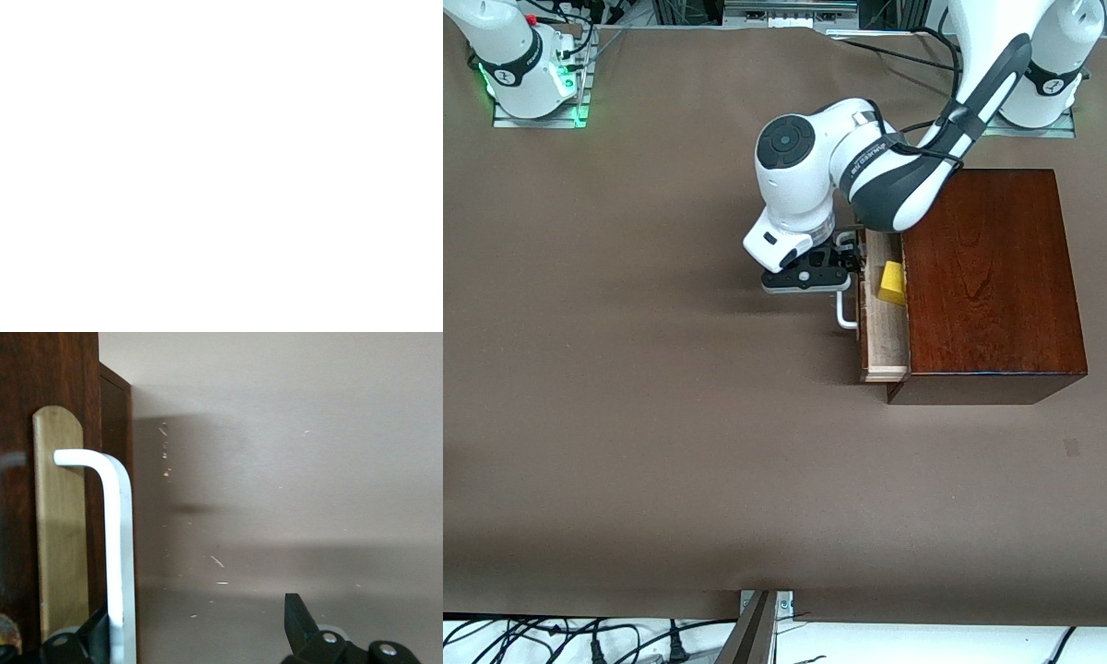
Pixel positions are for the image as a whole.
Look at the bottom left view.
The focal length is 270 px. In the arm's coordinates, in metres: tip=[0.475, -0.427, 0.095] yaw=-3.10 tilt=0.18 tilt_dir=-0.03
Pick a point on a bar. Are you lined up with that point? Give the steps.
Bar: pixel (118, 560)
Going straight down, the gripper lands at: (232, 555)
Offset right in the picture ~ -0.025 m
Offset up in the picture ~ 0.040 m
Picture right, in the arm's axes = (cos(yaw), sin(yaw)) = (cos(-3.10), sin(-3.10)) = (-0.999, -0.042)
Picture up, in the arm's axes = (-sin(yaw), cos(yaw)) = (0.042, -0.999)
Move = offset right * picture right + offset up * picture up = -0.025 * (-0.999, -0.042) + 0.040 * (0.042, -0.999) = (0.027, -0.039) m
New position = tip + move = (0.475, -0.427) + (0.027, -0.039) = (0.502, -0.466) m
Length of the move = sqrt(0.027**2 + (-0.039)**2) = 0.047 m
Lined up (within 0.02 m)? 0.047 >= 0.02, so no
